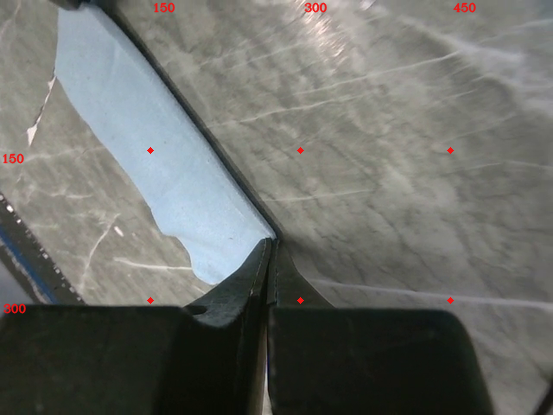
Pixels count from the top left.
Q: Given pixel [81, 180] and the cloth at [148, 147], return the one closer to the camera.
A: the cloth at [148, 147]
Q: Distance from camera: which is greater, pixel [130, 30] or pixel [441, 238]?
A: pixel [130, 30]
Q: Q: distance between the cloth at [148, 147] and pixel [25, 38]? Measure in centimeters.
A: 9.6 centimetres
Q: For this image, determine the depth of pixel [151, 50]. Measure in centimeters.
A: 14.0 centimetres
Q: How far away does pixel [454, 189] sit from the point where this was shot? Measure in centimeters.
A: 10.4 centimetres
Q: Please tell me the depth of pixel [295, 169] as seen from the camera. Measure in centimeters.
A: 13.0 centimetres
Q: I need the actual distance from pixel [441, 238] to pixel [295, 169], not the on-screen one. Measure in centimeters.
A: 5.7 centimetres
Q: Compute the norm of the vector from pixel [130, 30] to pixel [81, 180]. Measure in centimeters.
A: 11.4 centimetres
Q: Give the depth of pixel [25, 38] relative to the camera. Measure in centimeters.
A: 18.0 centimetres
